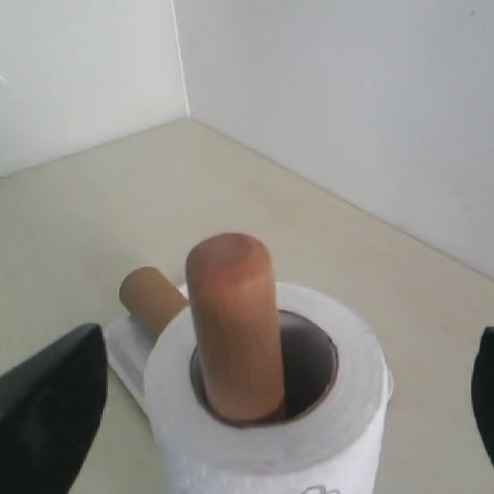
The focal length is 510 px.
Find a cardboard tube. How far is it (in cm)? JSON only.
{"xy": [231, 280], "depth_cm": 13.1}
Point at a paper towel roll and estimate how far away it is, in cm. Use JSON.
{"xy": [322, 452], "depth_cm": 14.2}
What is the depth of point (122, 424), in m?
0.465
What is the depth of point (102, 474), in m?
0.427
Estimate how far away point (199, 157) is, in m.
0.913
